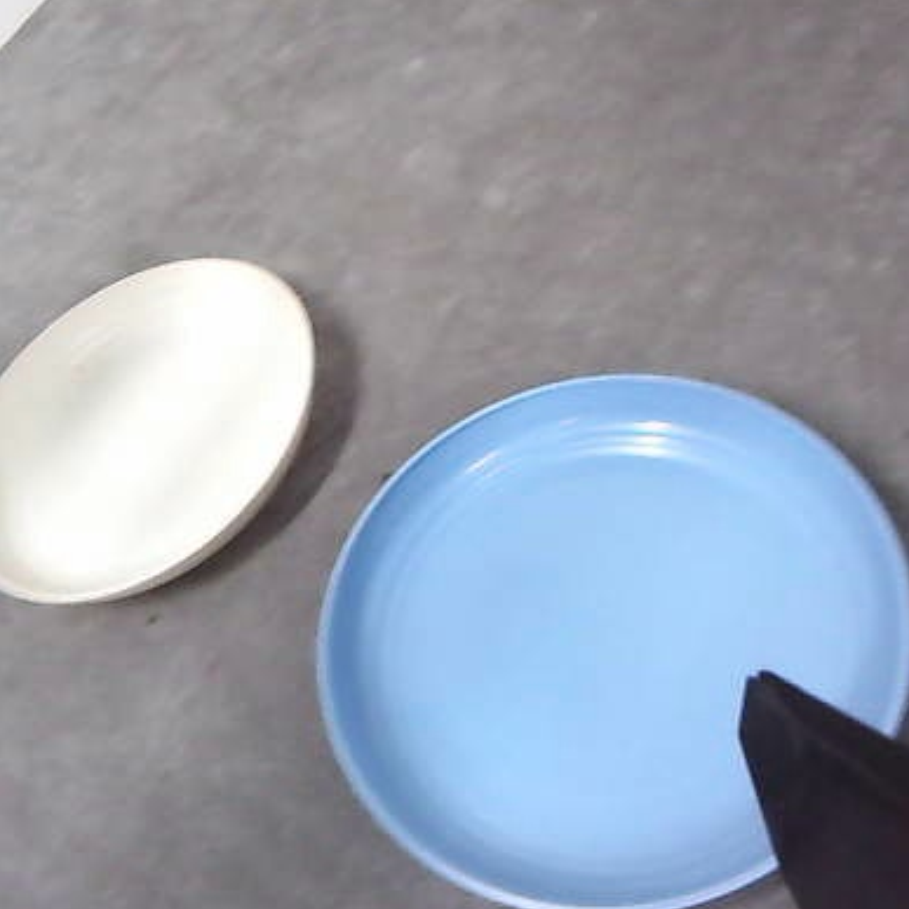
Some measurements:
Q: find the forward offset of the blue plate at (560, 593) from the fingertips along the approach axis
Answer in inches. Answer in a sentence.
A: Moving straight along its axis, the tool tip reaches the level of the blue plate at (560, 593) after 9.5 inches.
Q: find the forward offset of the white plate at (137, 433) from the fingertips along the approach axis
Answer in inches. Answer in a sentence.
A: Moving straight along its axis, the tool tip reaches the level of the white plate at (137, 433) after 15.8 inches.
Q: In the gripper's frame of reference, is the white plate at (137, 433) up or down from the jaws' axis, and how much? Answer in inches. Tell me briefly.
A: Move 4.4 inches down.
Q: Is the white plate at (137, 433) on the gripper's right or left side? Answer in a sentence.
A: With the gripper as reference, the white plate at (137, 433) sits to the left.
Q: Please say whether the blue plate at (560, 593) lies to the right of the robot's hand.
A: Yep
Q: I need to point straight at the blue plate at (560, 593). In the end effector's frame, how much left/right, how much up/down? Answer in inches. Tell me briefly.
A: Shift 3.0 inches right and 4.6 inches down.
